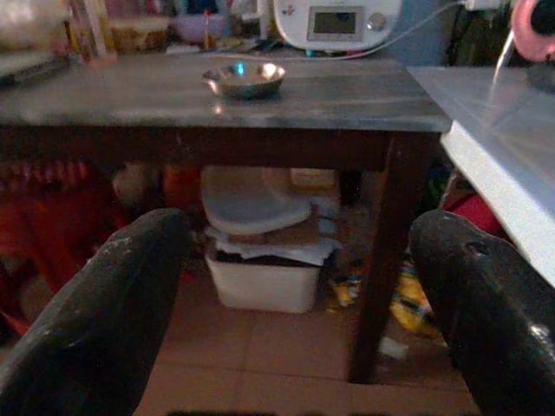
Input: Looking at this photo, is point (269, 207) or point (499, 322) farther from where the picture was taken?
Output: Point (269, 207).
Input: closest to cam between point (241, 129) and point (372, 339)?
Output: Point (241, 129).
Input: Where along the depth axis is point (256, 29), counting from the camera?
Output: 94.3 cm.
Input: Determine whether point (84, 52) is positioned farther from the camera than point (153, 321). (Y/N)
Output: Y.
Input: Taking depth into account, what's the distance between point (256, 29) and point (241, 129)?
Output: 58.7 cm.
